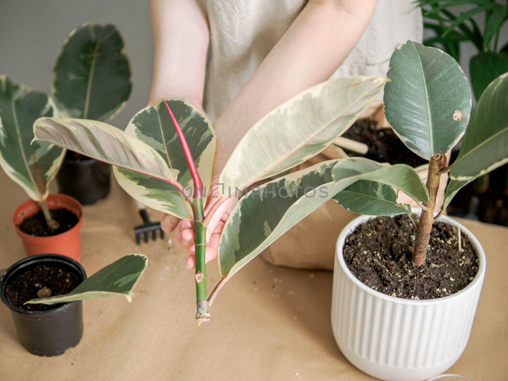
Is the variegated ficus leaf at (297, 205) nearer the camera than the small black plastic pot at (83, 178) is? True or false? True
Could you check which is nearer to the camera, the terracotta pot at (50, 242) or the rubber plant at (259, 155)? The rubber plant
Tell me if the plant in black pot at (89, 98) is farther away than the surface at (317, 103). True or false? True
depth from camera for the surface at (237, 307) Around 94.9 cm
